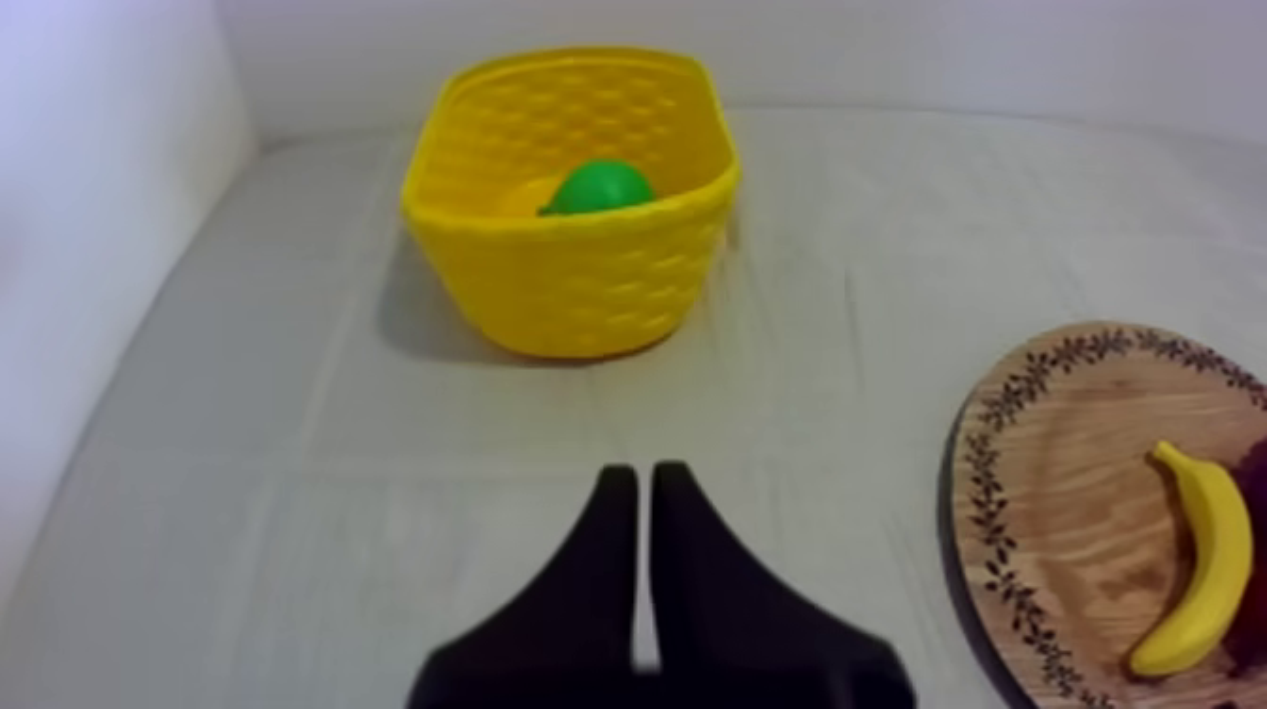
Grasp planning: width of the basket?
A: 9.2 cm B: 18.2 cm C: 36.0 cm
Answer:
B
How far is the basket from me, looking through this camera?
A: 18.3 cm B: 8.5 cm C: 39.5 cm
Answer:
C
